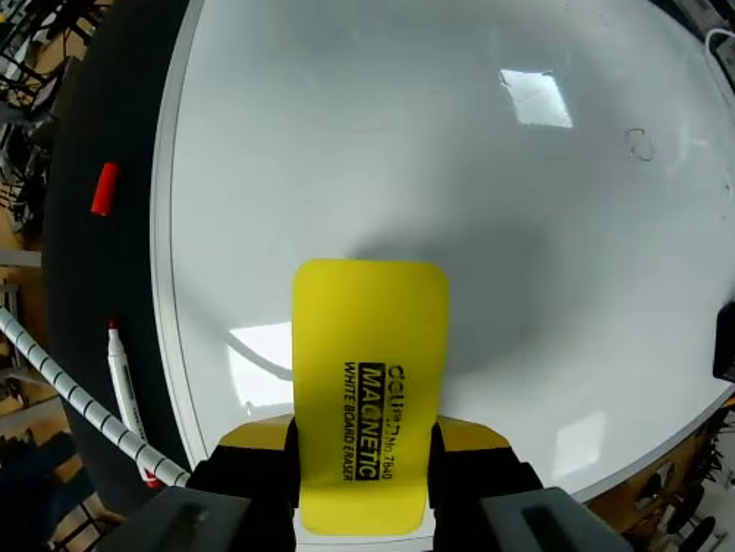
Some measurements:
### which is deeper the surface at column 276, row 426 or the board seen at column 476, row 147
the board seen at column 476, row 147

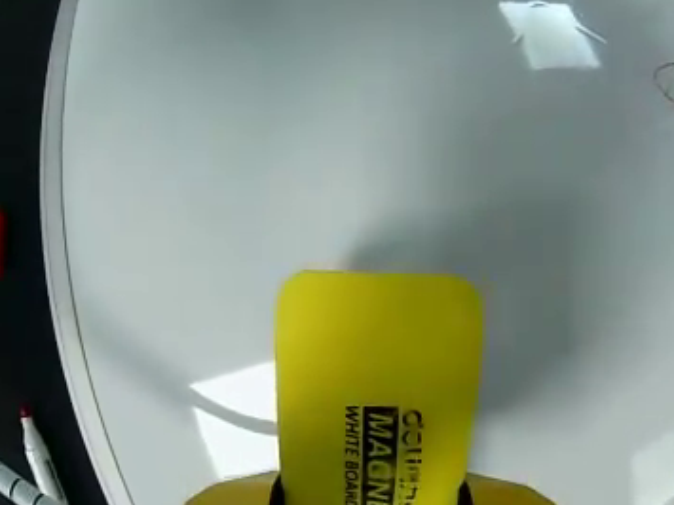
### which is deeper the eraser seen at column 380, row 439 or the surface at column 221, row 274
the surface at column 221, row 274

